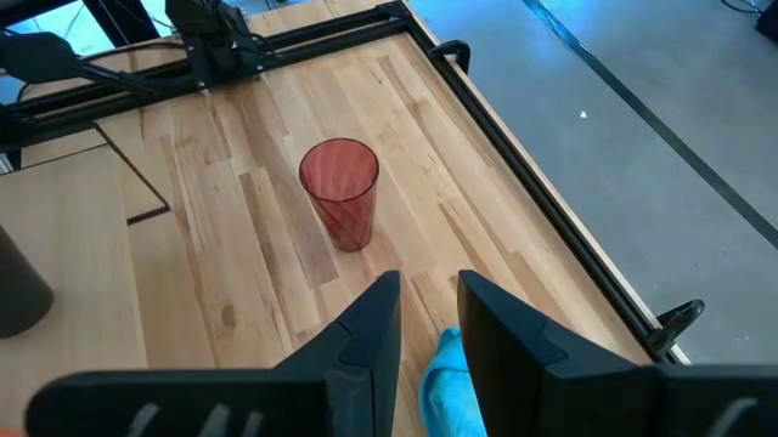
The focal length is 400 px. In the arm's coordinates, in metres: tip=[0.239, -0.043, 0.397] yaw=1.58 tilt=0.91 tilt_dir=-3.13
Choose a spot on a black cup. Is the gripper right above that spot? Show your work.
Black cup: at (26, 290)
Going straight down, the gripper lands at: (409, 422)
Offset right in the image ≈ -0.328 m
Offset up in the image ≈ 0.084 m
Image right, in the arm's axes = (cos(yaw), sin(yaw)) = (cos(1.58), sin(1.58)) = (-0.009, 1.000)
Image up, in the arm's axes = (-sin(yaw), cos(yaw)) = (-1.000, -0.009)
Move = offset right × image right + offset up × image up = -0.328 × (-0.009, 1.000) + 0.084 × (-1.000, -0.009) = (-0.081, -0.329) m
Goal = tip + move = (0.239, -0.043) + (-0.081, -0.329) = (0.158, -0.372) m
Length of the move = √((-0.081)² + (-0.329)²) = 0.339 m
Lined up (within 0.02 m)? 0.339 ≥ 0.02, so no
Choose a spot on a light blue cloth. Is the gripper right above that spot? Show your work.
Light blue cloth: at (446, 395)
Going straight down, the gripper lands at: (409, 422)
Offset right in the image ≈ 0.040 m
Offset up in the image ≈ 0.024 m
Image right, in the arm's axes = (cos(yaw), sin(yaw)) = (cos(1.58), sin(1.58)) = (-0.009, 1.000)
Image up, in the arm's axes = (-sin(yaw), cos(yaw)) = (-1.000, -0.009)
Move = offset right × image right + offset up × image up = 0.040 × (-0.009, 1.000) + 0.024 × (-1.000, -0.009) = (-0.024, 0.040) m
Goal = tip + move = (0.239, -0.043) + (-0.024, 0.040) = (0.215, -0.003) m
Length of the move = √((-0.024)² + 0.040²) = 0.047 m
Lined up (within 0.02 m)? 0.047 ≥ 0.02, so no
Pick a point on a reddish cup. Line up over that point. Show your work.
Reddish cup: at (338, 165)
Going straight down, the gripper lands at: (409, 422)
Offset right in the image ≈ -0.084 m
Offset up in the image ≈ 0.274 m
Image right, in the arm's axes = (cos(yaw), sin(yaw)) = (cos(1.58), sin(1.58)) = (-0.009, 1.000)
Image up, in the arm's axes = (-sin(yaw), cos(yaw)) = (-1.000, -0.009)
Move = offset right × image right + offset up × image up = -0.084 × (-0.009, 1.000) + 0.274 × (-1.000, -0.009) = (-0.273, -0.086) m
Goal = tip + move = (0.239, -0.043) + (-0.273, -0.086) = (-0.034, -0.129) m
Length of the move = √((-0.273)² + (-0.086)²) = 0.286 m
Lined up to begin with (within 0.02 m)? 0.286 ≥ 0.02, so no
